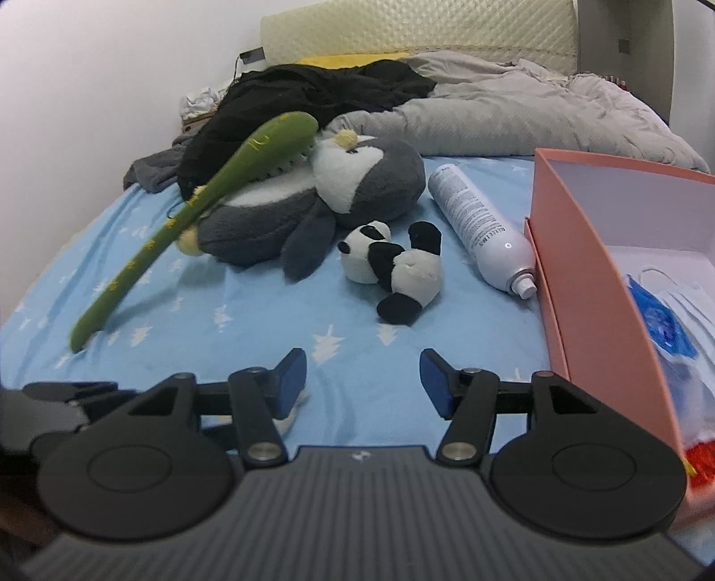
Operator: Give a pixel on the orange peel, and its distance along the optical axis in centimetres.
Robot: not in view
